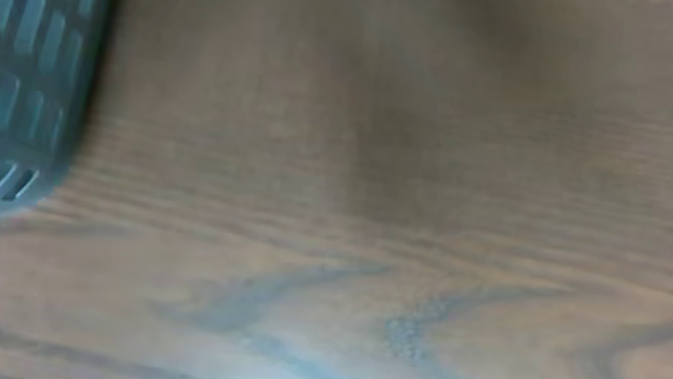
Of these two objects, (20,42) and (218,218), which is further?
(218,218)

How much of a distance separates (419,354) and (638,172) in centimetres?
16.4

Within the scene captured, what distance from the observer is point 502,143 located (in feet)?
1.179

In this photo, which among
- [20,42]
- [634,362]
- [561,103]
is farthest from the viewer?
[561,103]

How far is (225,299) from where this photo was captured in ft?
1.174

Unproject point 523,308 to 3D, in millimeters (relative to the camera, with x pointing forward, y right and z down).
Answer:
(344, 104, 67)

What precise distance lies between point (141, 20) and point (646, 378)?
347 millimetres

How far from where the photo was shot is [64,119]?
33.9 centimetres

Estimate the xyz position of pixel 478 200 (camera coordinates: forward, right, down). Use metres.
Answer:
(0.355, 0.081, 0.006)

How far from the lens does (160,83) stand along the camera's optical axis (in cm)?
37.9

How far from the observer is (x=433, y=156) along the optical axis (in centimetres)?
36.1

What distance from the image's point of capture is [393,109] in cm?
36.7

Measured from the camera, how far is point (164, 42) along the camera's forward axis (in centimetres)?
38.3

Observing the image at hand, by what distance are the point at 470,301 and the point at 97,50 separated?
0.248 m

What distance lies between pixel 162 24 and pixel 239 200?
0.109 meters

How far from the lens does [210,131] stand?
1.223 ft

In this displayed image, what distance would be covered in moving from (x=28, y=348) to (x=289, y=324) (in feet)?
0.438

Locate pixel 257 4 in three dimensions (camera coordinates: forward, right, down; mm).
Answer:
(383, -43, -105)

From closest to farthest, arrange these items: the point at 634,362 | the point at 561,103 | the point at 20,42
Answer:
1. the point at 20,42
2. the point at 634,362
3. the point at 561,103

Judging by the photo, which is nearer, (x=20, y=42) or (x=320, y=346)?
(x=20, y=42)

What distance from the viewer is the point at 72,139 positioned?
1.196 ft

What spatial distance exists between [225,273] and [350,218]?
0.073 metres

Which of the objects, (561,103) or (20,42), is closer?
(20,42)
